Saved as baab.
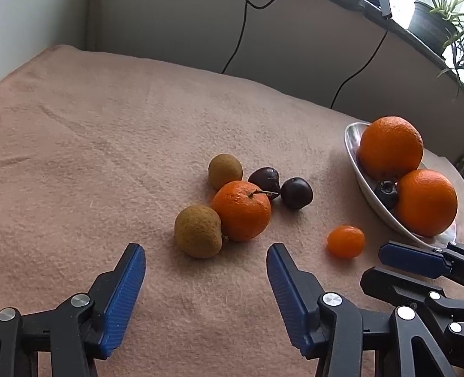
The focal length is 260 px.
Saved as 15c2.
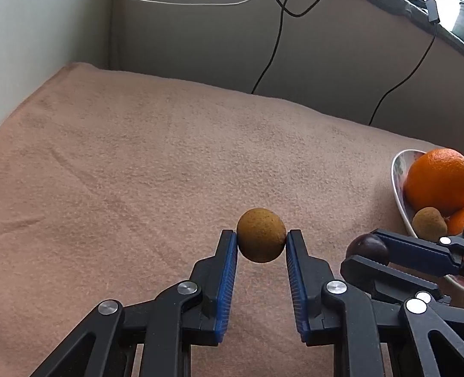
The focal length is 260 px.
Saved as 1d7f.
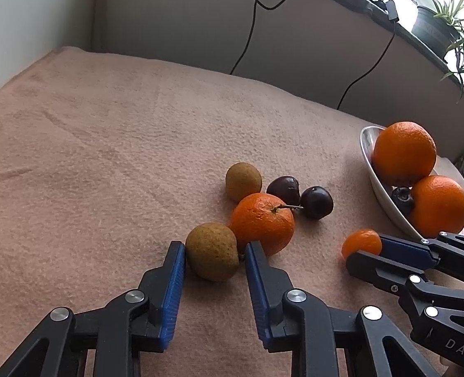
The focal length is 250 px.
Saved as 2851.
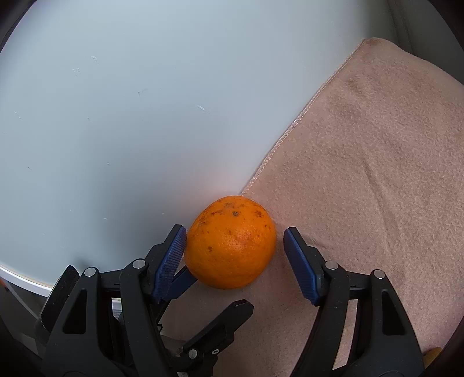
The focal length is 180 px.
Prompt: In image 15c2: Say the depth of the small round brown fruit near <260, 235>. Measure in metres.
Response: 0.12 metres

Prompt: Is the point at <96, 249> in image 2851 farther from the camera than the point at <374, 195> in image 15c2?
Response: No

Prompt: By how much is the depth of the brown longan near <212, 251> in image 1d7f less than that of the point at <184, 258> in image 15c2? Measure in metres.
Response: 0.04 metres

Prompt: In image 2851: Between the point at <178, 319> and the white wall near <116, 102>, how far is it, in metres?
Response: 0.23 metres

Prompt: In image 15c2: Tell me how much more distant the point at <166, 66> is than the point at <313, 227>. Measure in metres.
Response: 0.21 metres

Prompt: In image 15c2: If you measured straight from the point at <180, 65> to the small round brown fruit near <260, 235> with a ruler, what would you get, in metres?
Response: 0.37 metres

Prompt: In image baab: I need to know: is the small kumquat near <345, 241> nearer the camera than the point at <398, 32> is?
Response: Yes

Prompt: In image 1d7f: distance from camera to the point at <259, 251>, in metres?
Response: 0.11 metres

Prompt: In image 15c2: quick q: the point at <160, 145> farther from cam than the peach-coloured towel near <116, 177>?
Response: Yes

